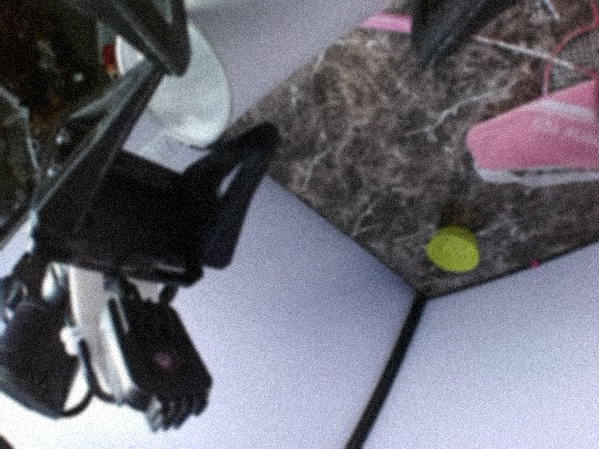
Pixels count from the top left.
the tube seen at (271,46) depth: 12 centimetres.
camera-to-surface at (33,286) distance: 18 centimetres.
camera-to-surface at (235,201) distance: 15 centimetres.
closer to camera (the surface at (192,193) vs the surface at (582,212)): The surface at (192,193).
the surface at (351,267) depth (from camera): 90 centimetres.
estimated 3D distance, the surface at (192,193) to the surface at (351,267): 76 centimetres.
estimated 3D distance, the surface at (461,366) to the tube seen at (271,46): 73 centimetres.
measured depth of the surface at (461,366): 61 centimetres.
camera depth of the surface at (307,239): 87 centimetres.
